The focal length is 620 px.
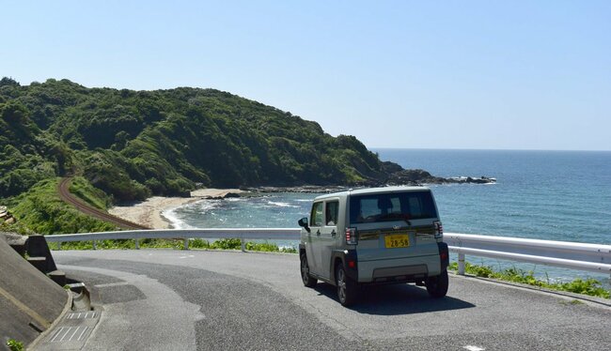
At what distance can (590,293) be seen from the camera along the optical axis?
10.2 metres

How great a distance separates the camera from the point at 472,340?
700 centimetres

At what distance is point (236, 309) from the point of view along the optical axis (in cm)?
1004

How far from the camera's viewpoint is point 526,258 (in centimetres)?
1098

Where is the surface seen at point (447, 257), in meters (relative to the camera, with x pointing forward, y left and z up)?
(9.84, -2.28, -1.32)

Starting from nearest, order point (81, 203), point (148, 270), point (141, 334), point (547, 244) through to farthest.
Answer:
point (141, 334) → point (547, 244) → point (148, 270) → point (81, 203)

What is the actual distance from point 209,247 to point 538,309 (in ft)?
60.9

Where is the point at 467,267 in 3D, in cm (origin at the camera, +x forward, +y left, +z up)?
(1373, -362, -205)

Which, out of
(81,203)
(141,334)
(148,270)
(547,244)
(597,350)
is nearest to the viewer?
(597,350)

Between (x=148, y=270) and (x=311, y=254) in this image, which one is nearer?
(x=311, y=254)

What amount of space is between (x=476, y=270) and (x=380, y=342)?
21.9ft

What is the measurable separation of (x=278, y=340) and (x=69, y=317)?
403 cm

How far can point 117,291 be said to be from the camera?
13.2 meters

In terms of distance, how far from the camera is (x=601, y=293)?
10102 mm

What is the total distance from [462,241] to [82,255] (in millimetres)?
17172

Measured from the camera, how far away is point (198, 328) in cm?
865

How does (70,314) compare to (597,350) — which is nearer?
(597,350)

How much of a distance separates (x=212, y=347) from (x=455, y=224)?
67639 mm

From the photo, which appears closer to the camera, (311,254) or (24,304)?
(24,304)

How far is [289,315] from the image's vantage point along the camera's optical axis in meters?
9.17

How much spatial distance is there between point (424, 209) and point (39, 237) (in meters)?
8.49

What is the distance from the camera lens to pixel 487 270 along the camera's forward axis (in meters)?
12.9

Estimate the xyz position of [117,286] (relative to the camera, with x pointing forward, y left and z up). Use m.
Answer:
(13.91, 4.26, -2.52)
